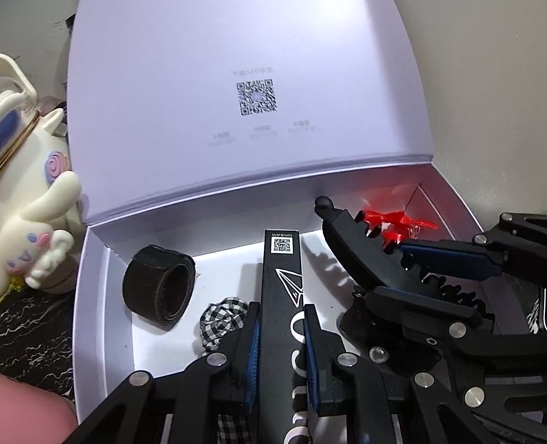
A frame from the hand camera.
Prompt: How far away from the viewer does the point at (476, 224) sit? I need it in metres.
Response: 0.115

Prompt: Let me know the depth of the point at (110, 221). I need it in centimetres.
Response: 12.1

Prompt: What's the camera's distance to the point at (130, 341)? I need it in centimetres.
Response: 12.9

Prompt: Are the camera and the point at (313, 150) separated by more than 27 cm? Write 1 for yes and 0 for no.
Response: 0

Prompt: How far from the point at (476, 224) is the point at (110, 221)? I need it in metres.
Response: 0.210

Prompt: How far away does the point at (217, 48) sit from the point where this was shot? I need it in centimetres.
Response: 11.3

